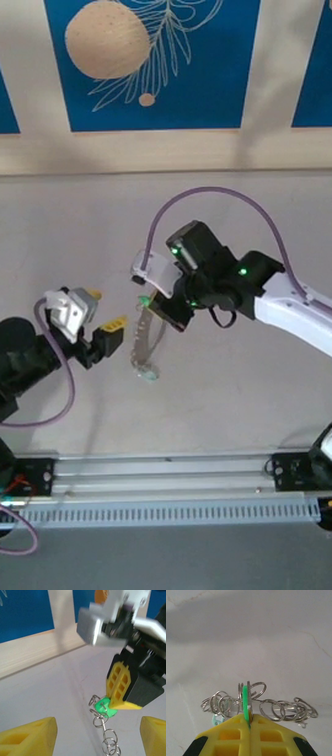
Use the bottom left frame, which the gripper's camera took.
tool tip to the key at pixel (104, 706):
8.3cm.
